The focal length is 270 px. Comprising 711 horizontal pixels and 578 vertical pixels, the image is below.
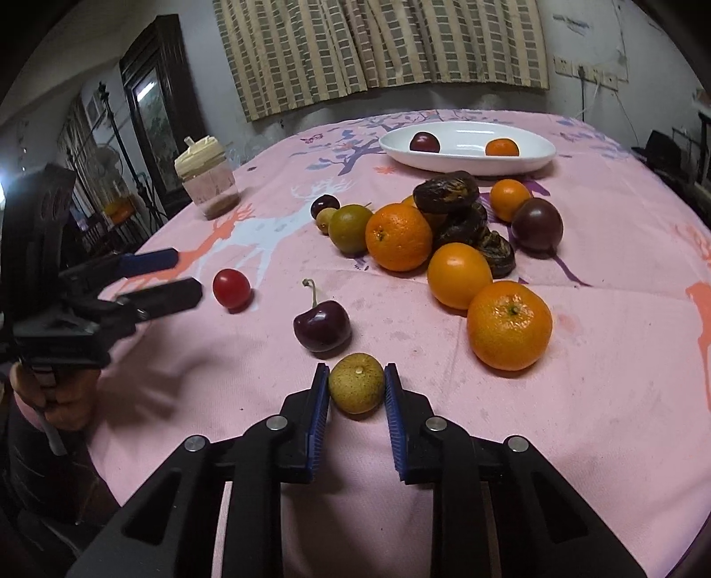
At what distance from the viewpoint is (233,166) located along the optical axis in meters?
1.182

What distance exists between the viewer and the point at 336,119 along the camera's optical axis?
1.113 m

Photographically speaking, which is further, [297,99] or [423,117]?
[297,99]

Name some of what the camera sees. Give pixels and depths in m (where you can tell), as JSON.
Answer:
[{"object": "large orange mandarin", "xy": [509, 325], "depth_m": 0.104}, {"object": "stem", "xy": [312, 285], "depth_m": 0.193}, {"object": "worktop", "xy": [600, 400]}, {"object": "cream lid", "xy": [201, 156], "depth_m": 0.304}, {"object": "small yellowish fruit", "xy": [327, 211]}, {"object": "small round yellow-green fruit", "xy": [357, 388], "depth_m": 0.106}]

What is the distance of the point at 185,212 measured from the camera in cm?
43.1

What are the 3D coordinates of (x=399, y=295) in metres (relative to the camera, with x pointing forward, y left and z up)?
(0.166, -0.026, 0.004)

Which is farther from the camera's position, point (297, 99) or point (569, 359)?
point (297, 99)

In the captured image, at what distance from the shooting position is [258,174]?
47.2cm

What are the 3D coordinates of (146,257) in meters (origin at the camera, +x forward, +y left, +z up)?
(0.176, 0.175, 0.038)

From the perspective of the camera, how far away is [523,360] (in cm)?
10.2

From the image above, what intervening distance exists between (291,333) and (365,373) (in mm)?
73

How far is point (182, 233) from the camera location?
0.359 m

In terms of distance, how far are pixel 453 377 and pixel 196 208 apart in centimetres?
51.5

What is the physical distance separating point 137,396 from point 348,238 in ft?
0.657

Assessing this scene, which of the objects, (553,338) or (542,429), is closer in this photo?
(542,429)

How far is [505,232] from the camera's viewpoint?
0.640 ft

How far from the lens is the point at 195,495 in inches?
1.73

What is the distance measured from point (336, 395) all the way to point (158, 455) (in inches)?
4.53
